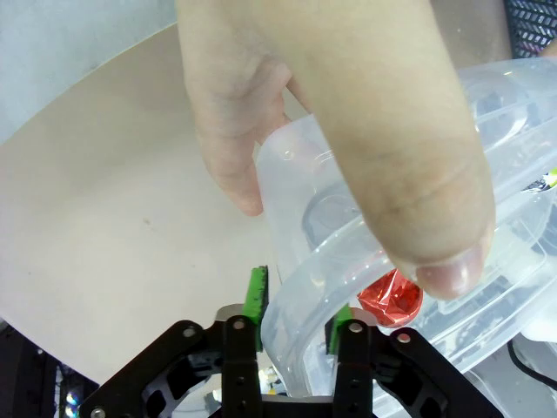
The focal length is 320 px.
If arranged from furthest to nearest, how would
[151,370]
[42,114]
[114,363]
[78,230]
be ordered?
[114,363] → [78,230] → [42,114] → [151,370]

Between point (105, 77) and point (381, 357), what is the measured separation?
0.300 meters

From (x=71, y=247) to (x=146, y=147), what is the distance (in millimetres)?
160

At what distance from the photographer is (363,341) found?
0.103m

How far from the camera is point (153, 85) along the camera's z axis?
0.862 ft

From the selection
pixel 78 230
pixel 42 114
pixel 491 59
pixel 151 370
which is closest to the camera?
pixel 151 370

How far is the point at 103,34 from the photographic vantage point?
22.2 centimetres

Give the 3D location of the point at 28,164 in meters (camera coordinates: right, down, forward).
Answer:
(-0.262, -0.052, 0.254)

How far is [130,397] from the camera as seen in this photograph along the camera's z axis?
2.88 inches

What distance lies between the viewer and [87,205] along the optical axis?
303 mm

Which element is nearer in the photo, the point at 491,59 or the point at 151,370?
the point at 151,370

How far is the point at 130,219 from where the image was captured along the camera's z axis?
329 mm

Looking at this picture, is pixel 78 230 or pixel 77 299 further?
pixel 77 299

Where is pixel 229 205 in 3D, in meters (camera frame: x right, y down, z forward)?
(-0.057, -0.010, 0.360)

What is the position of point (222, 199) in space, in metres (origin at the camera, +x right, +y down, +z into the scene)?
(-0.064, -0.016, 0.354)

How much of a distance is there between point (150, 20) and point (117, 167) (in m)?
0.150

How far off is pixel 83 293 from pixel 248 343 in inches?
14.52

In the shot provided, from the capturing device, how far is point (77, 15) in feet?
0.662

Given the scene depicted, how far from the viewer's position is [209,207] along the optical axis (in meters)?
0.354

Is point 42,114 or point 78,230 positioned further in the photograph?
point 78,230

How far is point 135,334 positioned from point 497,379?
2077 millimetres

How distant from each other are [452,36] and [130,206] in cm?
44.5

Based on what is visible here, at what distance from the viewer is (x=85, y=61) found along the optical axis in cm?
22.9
